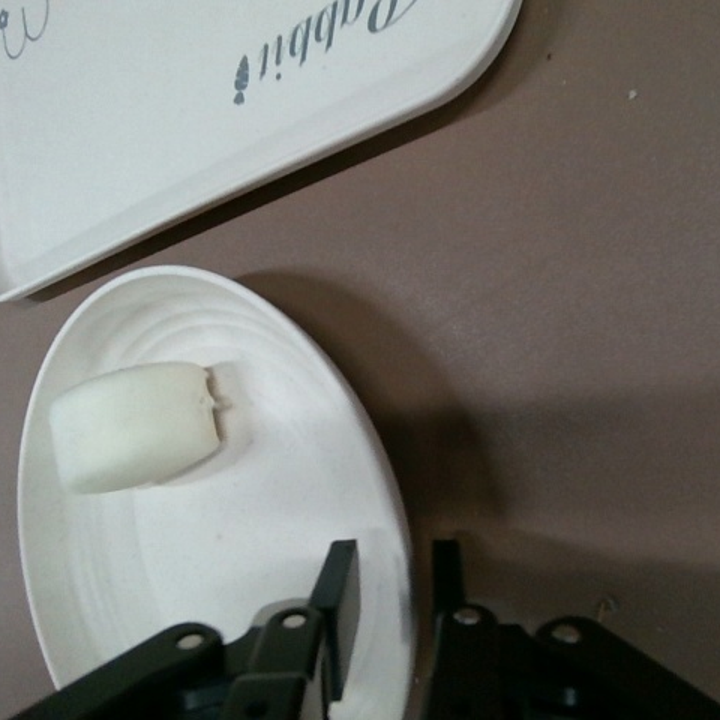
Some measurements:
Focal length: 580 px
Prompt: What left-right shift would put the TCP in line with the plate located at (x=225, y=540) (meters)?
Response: Left 0.06 meters.

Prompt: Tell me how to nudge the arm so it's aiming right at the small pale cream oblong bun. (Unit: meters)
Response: Left 0.08 meters, up 0.04 meters.

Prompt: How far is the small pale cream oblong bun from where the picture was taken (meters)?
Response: 0.18 meters.

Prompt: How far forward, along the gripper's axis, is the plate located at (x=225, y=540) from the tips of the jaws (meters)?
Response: 0.03 meters.

